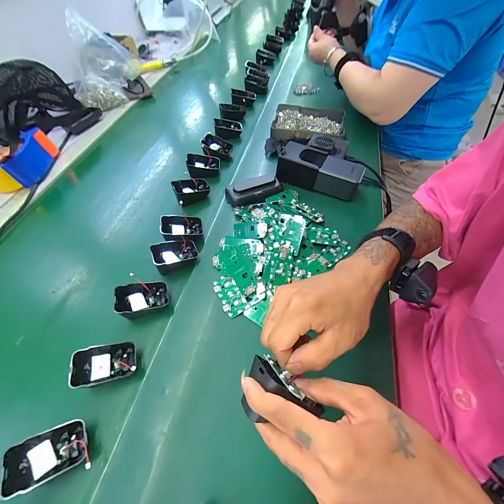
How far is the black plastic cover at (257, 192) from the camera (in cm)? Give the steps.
Endpoints: (225, 197), (281, 184)
True size ≈ 11.0 cm
Size in the image = √((281 - 225)² + (197 - 184)²) = 57 px
Focal length ≈ 260 px
Distance from the camera = focal length × true size / size in the image = 260 × 11.0 / 57 = 50.2 cm
